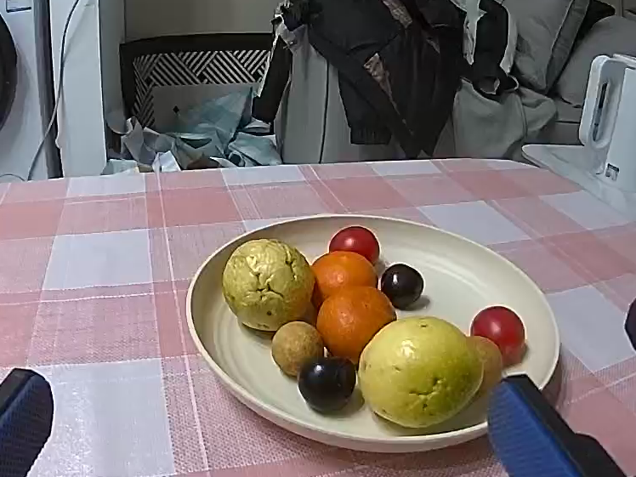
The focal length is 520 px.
Toward which side of the frame must the white kettle at (x=630, y=94) be moved to get to the cream plate at (x=469, y=278)? Say left or right.
left
Does the yellow-green fruit at (x=266, y=278) lie closer to the camera than the white kettle at (x=630, y=94), or farther from it?
closer
Which side of the image would the yellow-green fruit at (x=266, y=278) move toward on its way to the white kettle at (x=630, y=94), the left or the right?
right
Hey, can you tell me whether the cream plate at (x=469, y=278) is closer to the camera or farther from it than the white kettle at (x=630, y=94)?
closer
The yellow-green fruit at (x=266, y=278) wider than 5.6 cm?
No.
To place the white kettle at (x=630, y=94) at the yellow-green fruit at (x=266, y=278), would a person move it down or up in the picture?
down
